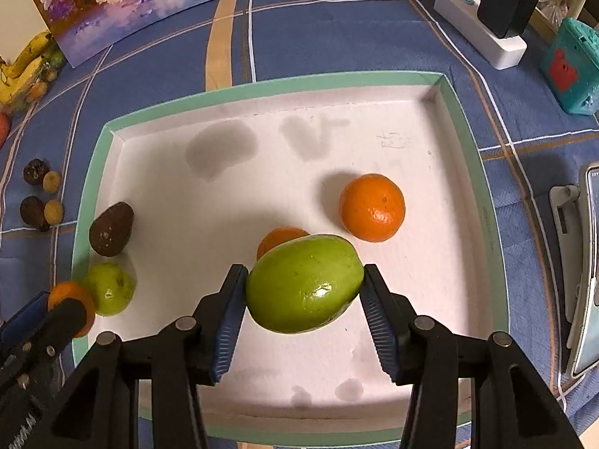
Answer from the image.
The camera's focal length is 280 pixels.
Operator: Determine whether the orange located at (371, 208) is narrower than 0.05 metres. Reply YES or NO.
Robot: YES
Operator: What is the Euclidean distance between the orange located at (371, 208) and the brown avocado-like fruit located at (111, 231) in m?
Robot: Roughly 0.175 metres.
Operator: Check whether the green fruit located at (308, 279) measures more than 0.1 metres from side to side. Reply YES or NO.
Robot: NO
